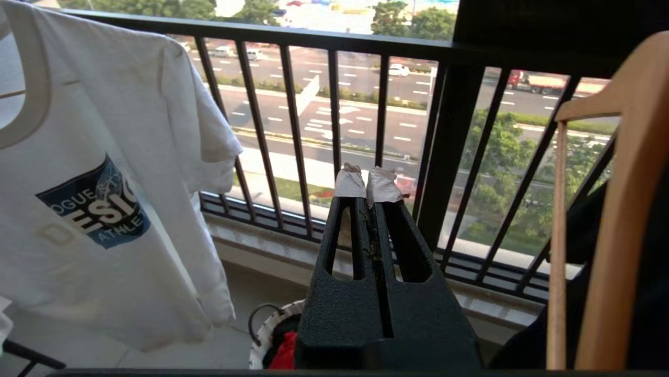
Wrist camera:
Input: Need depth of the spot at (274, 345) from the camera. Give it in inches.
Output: 44.8 inches
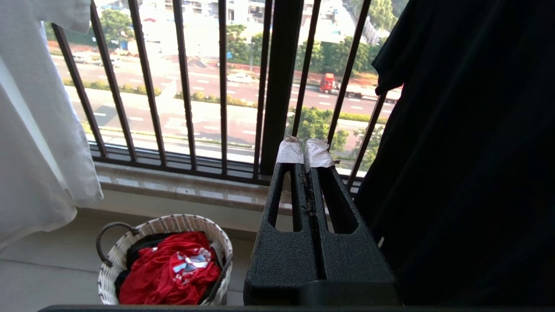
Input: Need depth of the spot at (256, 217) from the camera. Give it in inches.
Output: 49.0 inches
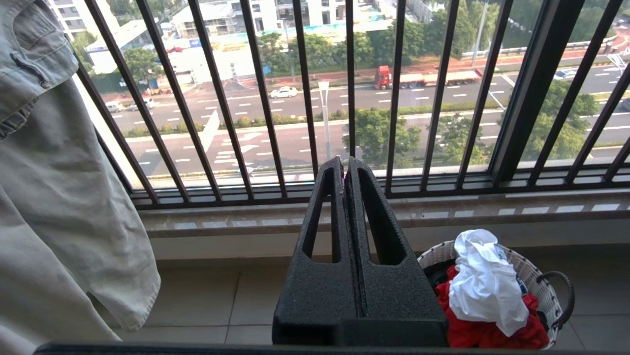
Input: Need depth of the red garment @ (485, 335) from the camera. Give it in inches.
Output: 29.8 inches
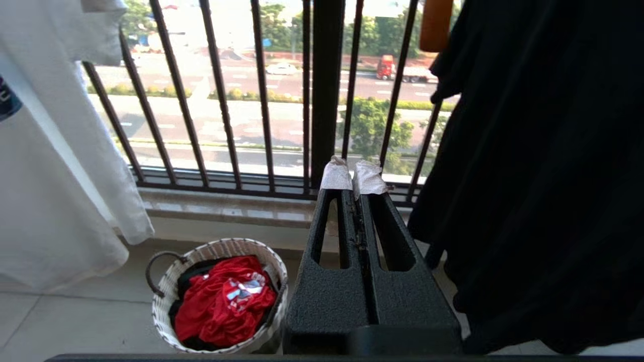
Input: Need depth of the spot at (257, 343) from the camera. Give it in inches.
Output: 31.9 inches
